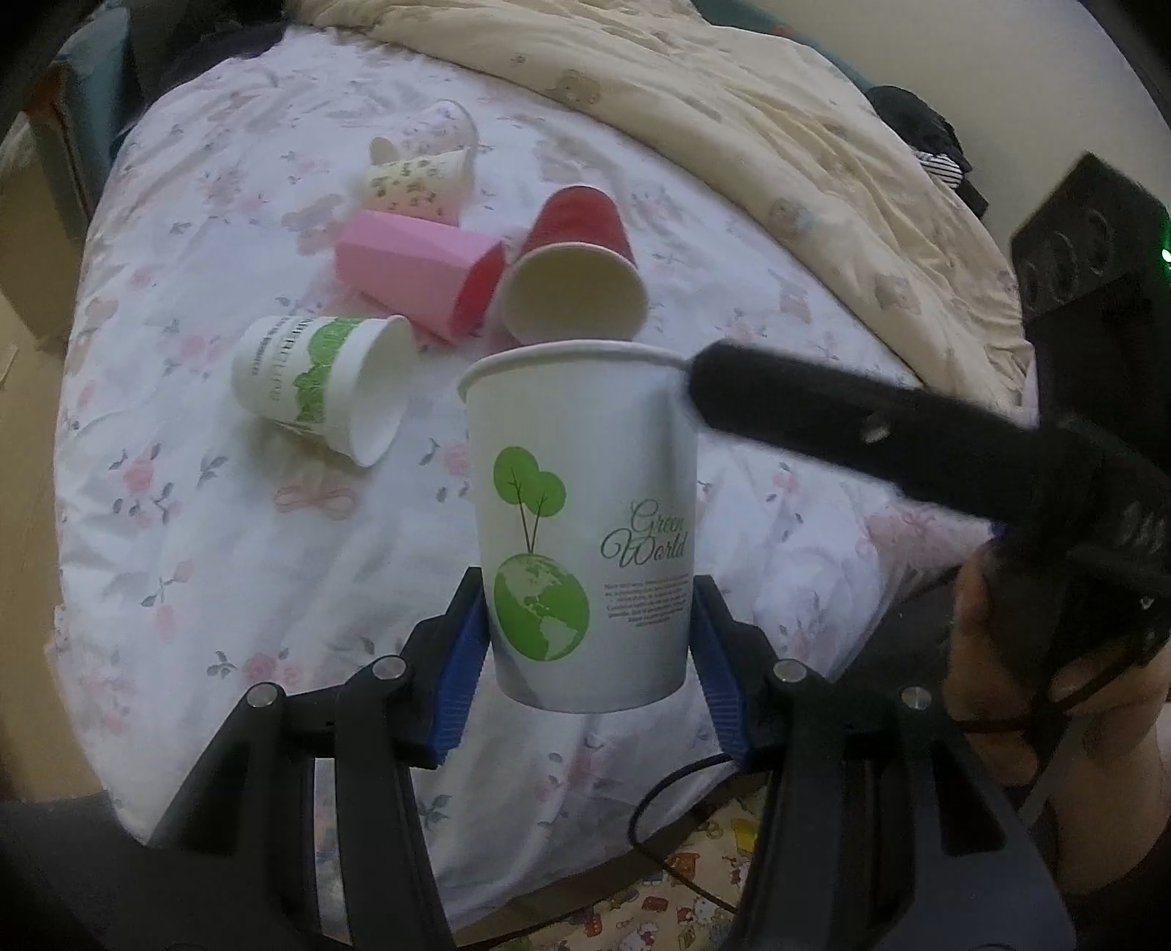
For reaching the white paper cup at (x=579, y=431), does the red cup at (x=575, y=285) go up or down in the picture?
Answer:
Down
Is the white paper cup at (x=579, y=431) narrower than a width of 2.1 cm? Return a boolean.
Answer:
False
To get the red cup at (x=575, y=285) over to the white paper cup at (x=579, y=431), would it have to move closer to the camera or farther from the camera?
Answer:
Closer
